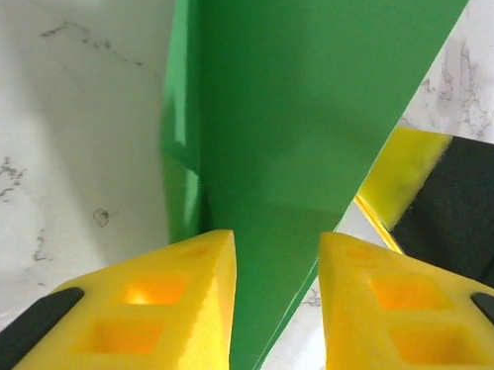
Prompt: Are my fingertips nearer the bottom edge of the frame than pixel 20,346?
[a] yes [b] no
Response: b

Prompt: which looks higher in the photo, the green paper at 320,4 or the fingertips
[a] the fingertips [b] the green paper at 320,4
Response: b

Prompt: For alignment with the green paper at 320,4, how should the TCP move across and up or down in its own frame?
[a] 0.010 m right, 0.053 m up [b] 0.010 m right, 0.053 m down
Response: a

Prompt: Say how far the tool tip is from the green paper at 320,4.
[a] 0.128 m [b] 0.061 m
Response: b

